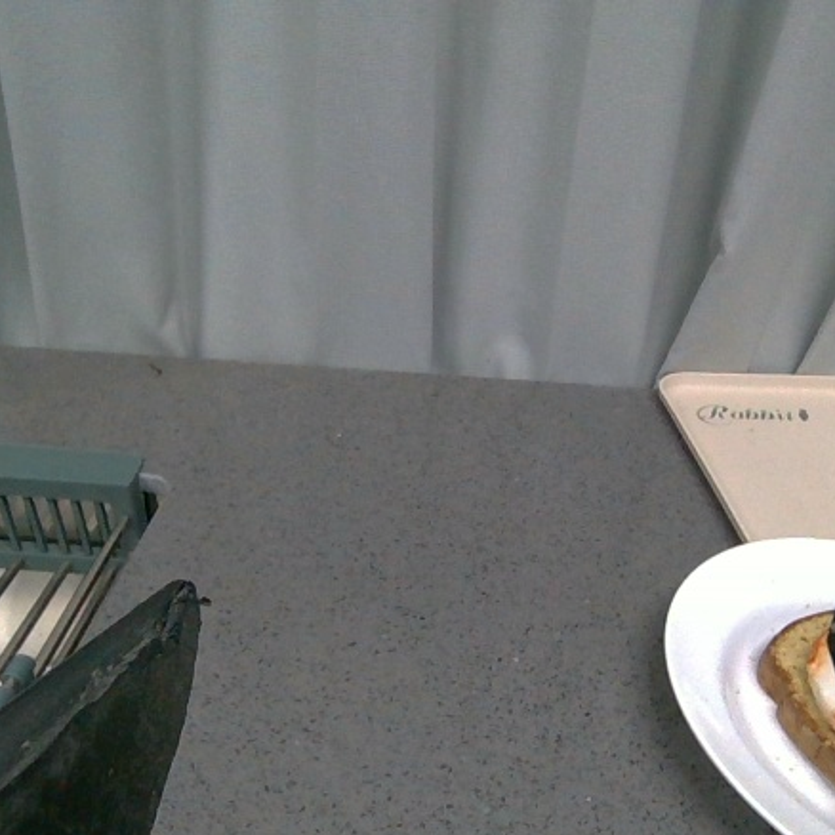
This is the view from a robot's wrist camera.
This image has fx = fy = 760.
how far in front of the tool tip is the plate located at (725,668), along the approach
212 millimeters
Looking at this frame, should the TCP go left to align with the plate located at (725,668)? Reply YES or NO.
NO
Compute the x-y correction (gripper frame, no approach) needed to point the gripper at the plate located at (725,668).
right 141 millimeters; down 218 millimeters
